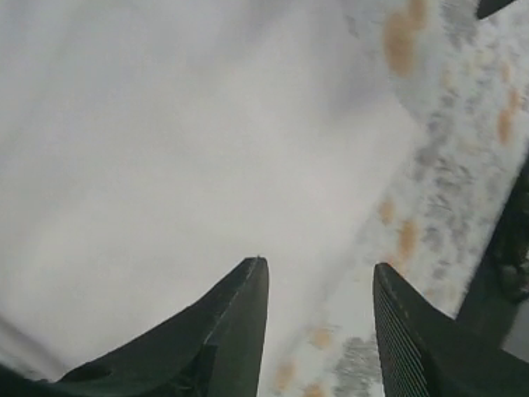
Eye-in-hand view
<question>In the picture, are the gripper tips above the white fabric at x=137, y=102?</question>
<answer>no</answer>
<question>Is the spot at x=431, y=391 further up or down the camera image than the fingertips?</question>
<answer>down</answer>
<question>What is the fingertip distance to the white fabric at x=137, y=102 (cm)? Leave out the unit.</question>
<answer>12.4</answer>
